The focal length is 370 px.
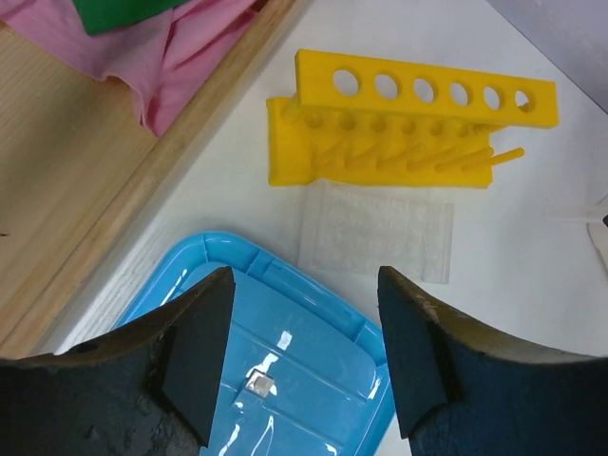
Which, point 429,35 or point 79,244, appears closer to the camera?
point 79,244

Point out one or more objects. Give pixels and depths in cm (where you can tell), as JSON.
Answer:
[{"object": "clear dimpled plate", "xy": [375, 228]}, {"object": "blue lid", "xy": [286, 380], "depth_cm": 30.9}]

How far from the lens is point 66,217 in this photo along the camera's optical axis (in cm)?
27.3

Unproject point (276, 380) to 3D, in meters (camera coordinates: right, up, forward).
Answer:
(-0.027, -0.127, 0.306)

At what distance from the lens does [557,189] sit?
1.414 ft

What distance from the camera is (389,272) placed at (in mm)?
134

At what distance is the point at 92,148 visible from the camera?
0.281 m

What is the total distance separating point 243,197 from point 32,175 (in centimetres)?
15.5

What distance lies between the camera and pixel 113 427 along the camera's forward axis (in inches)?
2.41

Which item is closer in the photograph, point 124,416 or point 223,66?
point 124,416

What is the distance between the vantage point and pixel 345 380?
0.325m

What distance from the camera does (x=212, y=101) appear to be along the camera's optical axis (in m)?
0.267

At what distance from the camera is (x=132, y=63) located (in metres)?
0.260

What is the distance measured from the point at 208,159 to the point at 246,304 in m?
0.126

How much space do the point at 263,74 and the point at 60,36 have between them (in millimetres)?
157

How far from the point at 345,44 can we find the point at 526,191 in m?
0.259

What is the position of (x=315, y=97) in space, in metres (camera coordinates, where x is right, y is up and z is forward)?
(0.004, 0.088, 0.250)

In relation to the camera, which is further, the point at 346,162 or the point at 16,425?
the point at 346,162
